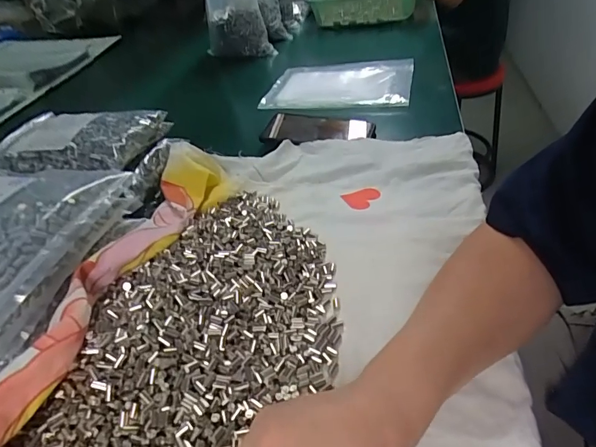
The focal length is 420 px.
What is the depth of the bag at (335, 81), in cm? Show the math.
Edge pixels: (264, 96), (411, 84)
Physical size ≈ 27.2 cm
Size in the image = √((411 - 264)² + (96 - 84)²) = 147 px
Depth = focal length · physical size / size in the image = 420 · 27.2 / 147 = 77.7 cm
